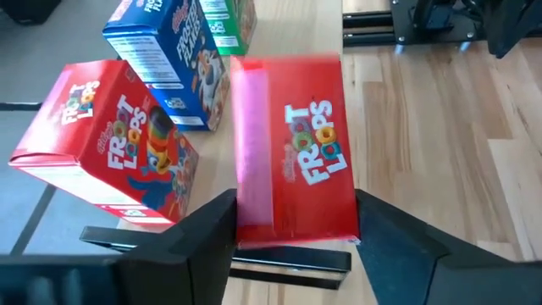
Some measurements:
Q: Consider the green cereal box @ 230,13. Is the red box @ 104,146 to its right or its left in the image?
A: left
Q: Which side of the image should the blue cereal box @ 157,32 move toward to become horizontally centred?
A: right
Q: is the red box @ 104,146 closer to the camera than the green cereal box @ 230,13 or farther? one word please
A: closer
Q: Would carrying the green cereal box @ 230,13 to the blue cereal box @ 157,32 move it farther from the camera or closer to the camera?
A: closer
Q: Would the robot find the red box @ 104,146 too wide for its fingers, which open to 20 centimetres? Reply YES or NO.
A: NO
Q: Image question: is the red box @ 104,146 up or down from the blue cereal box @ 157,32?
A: down
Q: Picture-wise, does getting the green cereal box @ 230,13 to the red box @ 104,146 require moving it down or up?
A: down
